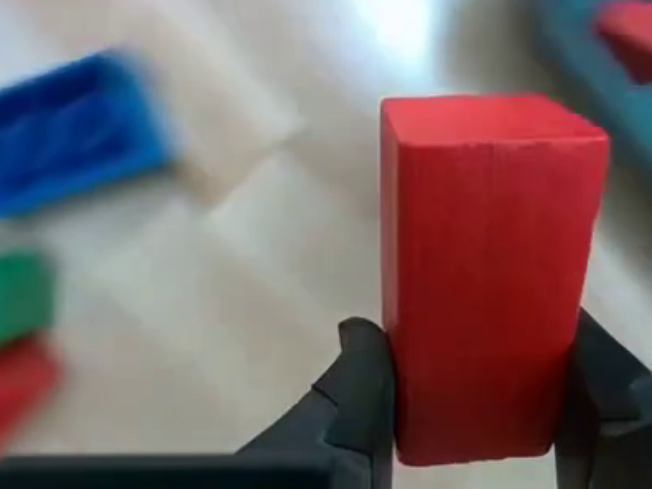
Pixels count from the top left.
Query: Find the depth of the surface at (511, 116). (Unit: centimeters)
Result: 7.8 cm
Query: Determine whether the surface at (153, 196) is positioned at a distance of less than 40 cm from the camera. Return a boolean.
Result: true
Query: Checking: how far is the surface at (119, 35) from my camera right now in centimeters?
Result: 17.8 cm
Query: need distance the surface at (119, 35) to the surface at (376, 443)
(Unit: centimeters)
Result: 15.7 cm
Query: Find the depth of the surface at (376, 443). (Unit: centimeters)
Result: 7.3 cm
Query: Work out whether the surface at (63, 394) or the surface at (509, 419) is the more distant one.
Result: the surface at (63, 394)
Query: Need depth of the surface at (256, 409) from the camera. (Unit: centimeters)
Result: 19.1 cm
